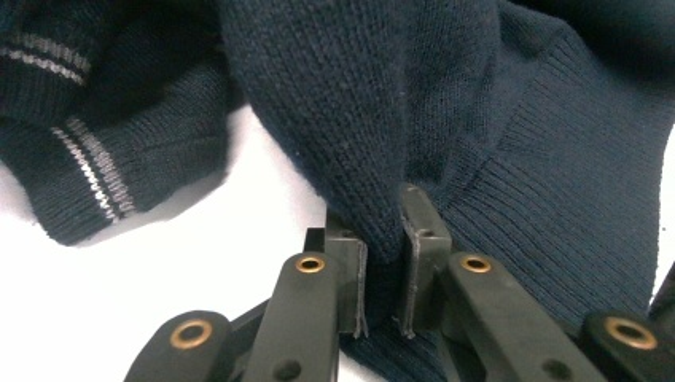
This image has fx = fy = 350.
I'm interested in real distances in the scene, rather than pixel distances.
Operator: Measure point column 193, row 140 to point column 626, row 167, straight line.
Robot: about 16.9 cm
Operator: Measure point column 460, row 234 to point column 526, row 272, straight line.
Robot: about 2.0 cm
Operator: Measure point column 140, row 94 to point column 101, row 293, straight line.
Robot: about 6.1 cm
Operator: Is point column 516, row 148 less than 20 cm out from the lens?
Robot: yes
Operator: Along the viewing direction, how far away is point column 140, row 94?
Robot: about 11.0 cm
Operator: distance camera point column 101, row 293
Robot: about 9.0 cm
